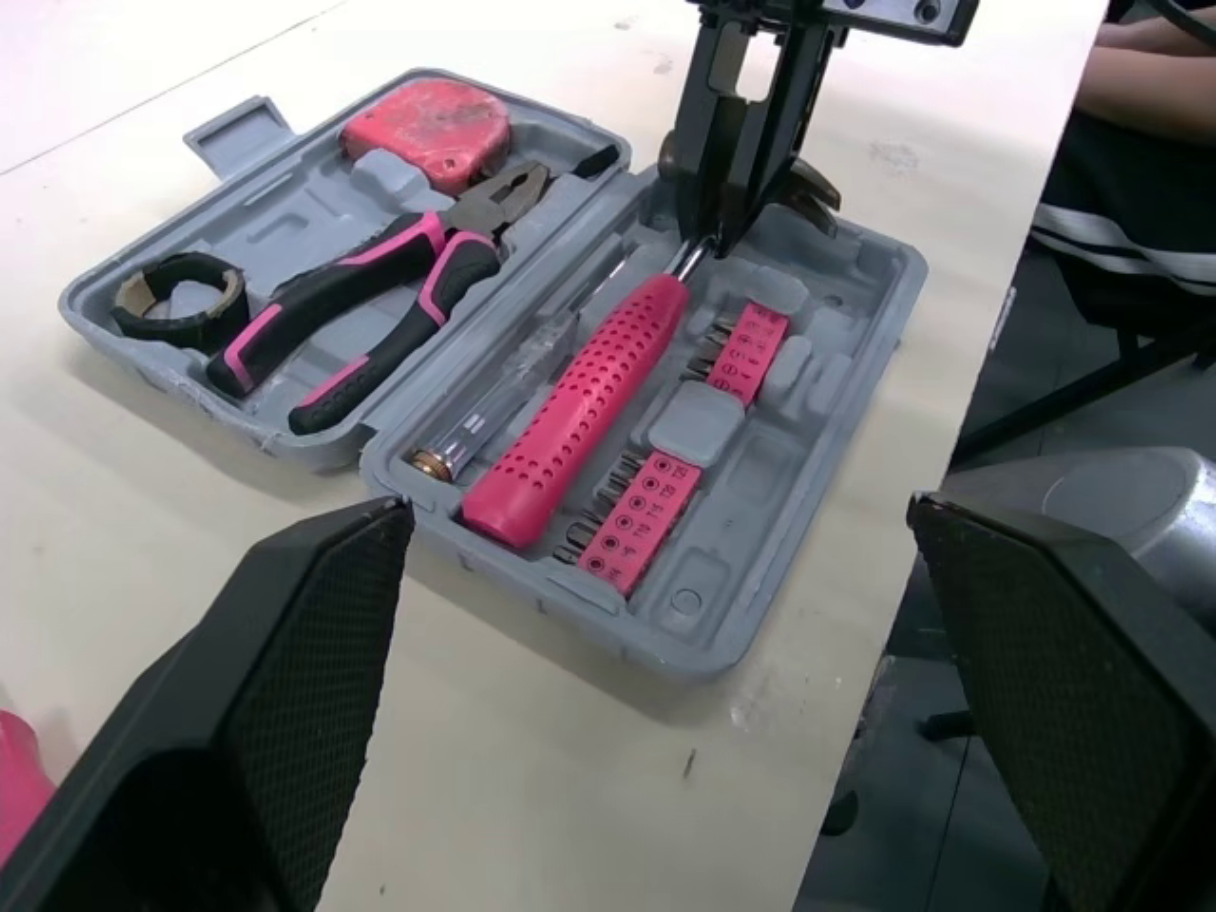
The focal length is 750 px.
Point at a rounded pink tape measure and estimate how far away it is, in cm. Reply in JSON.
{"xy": [428, 130], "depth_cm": 31.3}
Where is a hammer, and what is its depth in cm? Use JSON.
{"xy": [814, 192], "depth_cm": 27.2}
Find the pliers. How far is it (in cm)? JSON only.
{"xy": [382, 285], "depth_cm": 26.7}
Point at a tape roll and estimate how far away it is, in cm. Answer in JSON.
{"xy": [177, 293], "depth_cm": 25.6}
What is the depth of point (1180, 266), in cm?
81.0
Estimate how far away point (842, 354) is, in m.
0.26
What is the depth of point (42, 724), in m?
0.18
